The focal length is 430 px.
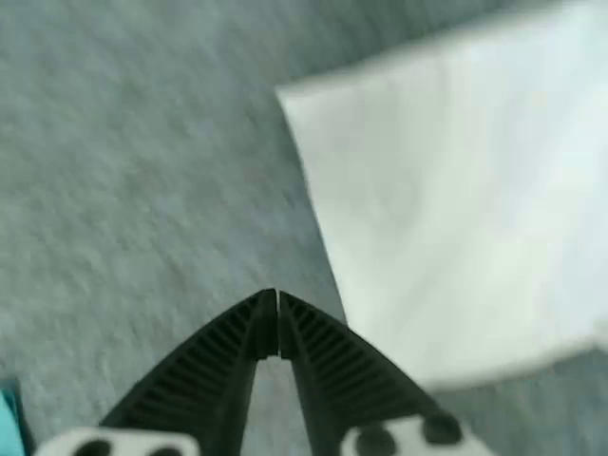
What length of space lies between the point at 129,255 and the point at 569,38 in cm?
24.5

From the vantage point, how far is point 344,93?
21.6 cm

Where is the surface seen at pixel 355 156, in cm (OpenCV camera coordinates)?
(2.7, -3.7, 21.7)

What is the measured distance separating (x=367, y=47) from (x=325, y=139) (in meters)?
0.049

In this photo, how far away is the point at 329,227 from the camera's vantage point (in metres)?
0.218

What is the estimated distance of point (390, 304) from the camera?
0.218 m

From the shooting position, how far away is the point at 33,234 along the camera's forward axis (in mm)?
225

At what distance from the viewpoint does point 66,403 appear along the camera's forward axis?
225 mm

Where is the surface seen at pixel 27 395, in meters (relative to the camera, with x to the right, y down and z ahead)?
(-0.145, 0.088, 0.226)

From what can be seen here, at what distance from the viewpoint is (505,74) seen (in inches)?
8.34

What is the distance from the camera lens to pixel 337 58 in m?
0.215

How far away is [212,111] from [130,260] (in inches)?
3.46

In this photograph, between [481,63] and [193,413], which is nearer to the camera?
[193,413]

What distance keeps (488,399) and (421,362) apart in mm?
39

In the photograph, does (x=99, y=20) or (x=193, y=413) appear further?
(x=99, y=20)

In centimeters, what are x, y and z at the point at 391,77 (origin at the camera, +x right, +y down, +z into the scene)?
(4.5, -7.5, 21.4)

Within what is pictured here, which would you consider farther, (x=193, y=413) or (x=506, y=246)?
(x=506, y=246)

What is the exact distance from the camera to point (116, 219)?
223 mm

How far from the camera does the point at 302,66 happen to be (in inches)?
8.49

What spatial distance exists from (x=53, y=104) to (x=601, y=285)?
11.54 inches

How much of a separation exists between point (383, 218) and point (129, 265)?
0.437 ft
